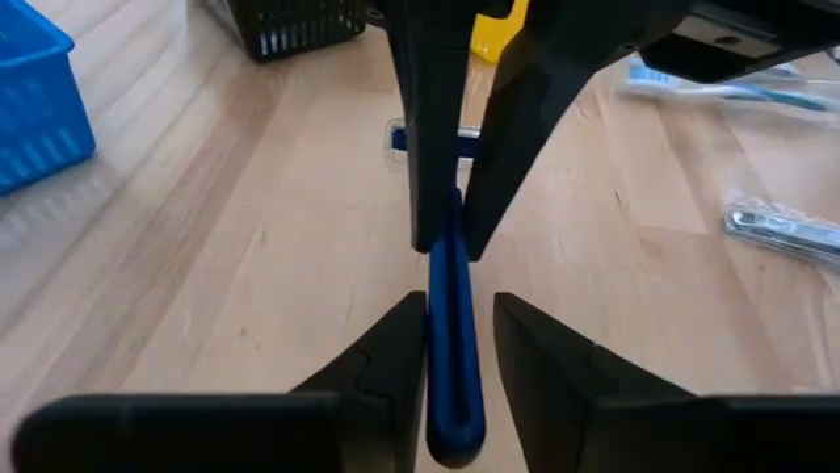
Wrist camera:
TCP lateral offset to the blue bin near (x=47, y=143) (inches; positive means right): -7
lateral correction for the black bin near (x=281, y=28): left
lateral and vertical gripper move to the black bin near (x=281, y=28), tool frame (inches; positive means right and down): [-4, -4]
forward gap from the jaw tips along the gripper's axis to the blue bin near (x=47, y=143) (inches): 4
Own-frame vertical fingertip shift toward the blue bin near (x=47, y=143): up
